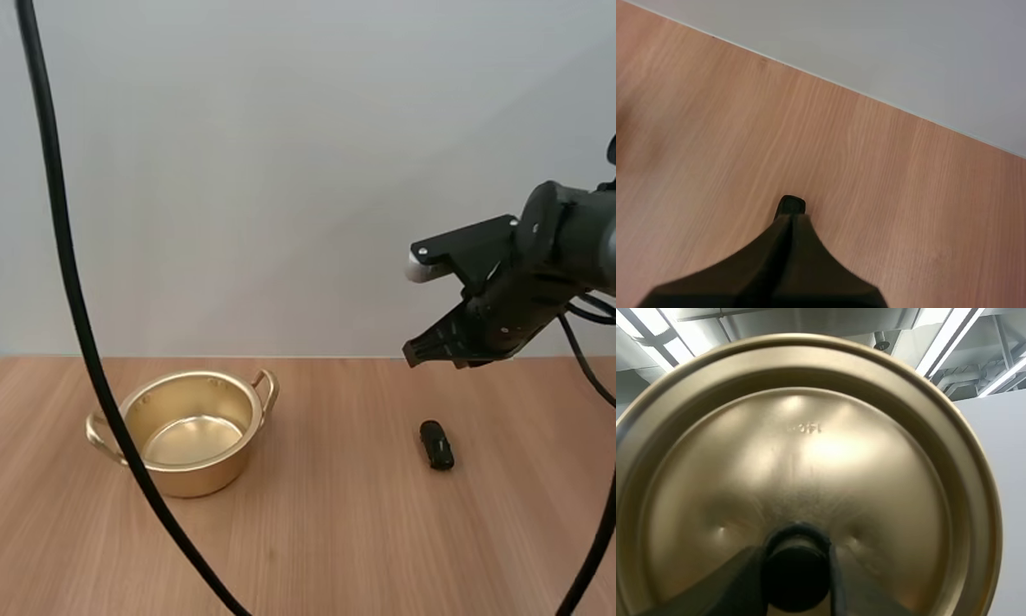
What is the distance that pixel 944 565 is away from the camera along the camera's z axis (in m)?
0.141

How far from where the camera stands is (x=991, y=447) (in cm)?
41.8

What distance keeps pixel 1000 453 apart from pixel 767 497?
374mm

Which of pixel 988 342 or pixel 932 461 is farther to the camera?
pixel 988 342

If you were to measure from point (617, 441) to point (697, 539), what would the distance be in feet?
0.158

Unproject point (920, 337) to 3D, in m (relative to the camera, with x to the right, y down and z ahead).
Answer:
(0.848, -1.054, 2.864)

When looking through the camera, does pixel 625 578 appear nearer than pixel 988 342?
Yes

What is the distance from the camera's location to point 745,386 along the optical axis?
137 mm

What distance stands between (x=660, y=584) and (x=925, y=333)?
3044 millimetres

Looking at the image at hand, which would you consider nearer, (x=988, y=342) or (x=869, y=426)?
(x=869, y=426)

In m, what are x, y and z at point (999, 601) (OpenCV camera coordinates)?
(0.201, 0.158, 0.364)

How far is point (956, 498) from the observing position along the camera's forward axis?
0.453 ft

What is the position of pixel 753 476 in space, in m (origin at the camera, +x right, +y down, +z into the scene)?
(-0.027, 0.006, 0.138)

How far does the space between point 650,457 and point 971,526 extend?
5.20 inches

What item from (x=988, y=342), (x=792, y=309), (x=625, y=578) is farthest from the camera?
(x=988, y=342)

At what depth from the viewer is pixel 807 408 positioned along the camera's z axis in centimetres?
14.0

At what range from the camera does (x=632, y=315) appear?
1.701m

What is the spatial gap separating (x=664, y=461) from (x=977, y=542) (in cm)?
13.3

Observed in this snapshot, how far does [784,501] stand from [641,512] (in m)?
0.058

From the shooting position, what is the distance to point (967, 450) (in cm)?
13.5

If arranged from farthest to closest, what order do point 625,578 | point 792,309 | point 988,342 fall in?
point 988,342, point 792,309, point 625,578

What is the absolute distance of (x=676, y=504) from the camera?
0.138 meters

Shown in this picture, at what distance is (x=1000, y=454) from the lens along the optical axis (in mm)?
415
